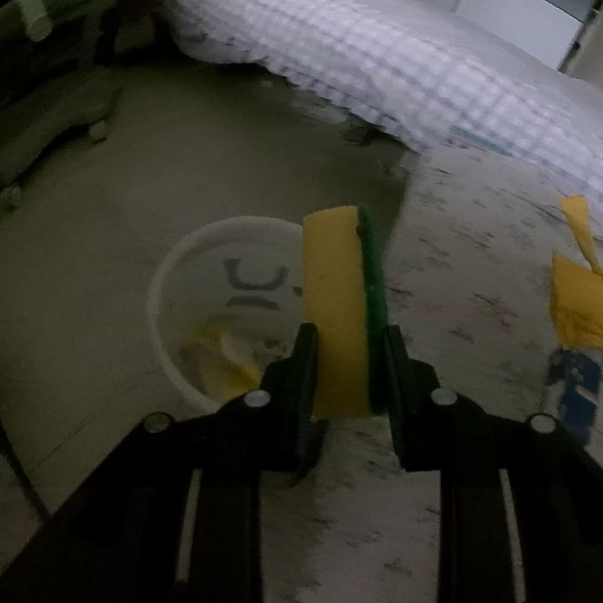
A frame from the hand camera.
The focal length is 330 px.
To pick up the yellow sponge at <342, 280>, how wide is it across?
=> Close to 0.03 meters.
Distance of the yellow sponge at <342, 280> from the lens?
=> 0.13 meters or so.
